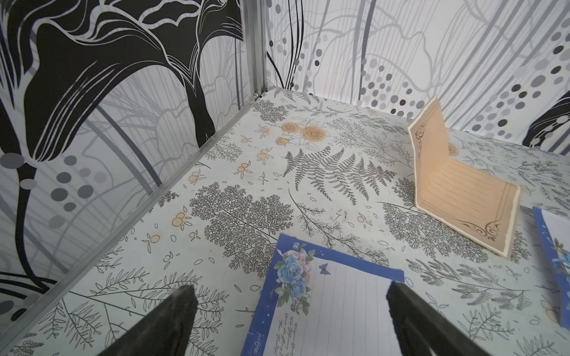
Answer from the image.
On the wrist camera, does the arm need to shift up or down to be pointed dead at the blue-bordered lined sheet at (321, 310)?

Down.

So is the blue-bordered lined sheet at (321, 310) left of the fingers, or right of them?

Right.

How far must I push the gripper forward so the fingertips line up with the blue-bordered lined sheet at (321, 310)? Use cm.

4.3 centimetres.

